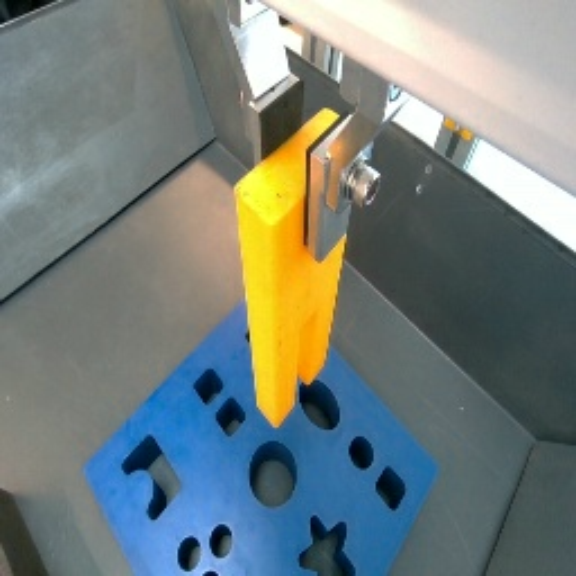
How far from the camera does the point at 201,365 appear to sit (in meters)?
0.355

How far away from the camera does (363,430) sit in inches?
13.13

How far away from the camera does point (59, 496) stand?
343 millimetres

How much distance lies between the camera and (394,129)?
0.385 metres

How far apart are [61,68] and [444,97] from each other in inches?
20.66

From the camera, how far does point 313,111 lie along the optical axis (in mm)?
444

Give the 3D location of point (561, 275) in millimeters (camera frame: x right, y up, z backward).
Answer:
(255, 8, -316)

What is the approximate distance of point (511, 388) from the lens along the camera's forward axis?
1.267 ft

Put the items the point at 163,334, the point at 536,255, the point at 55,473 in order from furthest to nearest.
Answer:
the point at 163,334 > the point at 55,473 > the point at 536,255

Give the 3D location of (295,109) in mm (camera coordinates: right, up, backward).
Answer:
(6, 52, -136)

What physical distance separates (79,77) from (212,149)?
19.5cm

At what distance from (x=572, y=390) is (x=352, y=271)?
0.826ft

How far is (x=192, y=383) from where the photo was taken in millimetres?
347

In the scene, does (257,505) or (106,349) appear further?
(106,349)

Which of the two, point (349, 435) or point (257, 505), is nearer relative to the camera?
point (257, 505)

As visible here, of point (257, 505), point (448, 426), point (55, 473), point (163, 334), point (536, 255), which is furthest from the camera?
point (163, 334)

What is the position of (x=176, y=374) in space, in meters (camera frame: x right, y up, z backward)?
(-0.105, -0.065, -0.350)

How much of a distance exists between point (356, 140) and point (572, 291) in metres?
0.316

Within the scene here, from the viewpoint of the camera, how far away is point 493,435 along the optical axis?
0.388 meters

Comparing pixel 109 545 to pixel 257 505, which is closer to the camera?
pixel 257 505

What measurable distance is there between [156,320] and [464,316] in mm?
364

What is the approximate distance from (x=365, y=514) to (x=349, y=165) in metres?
0.263

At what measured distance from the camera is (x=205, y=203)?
20.46 inches
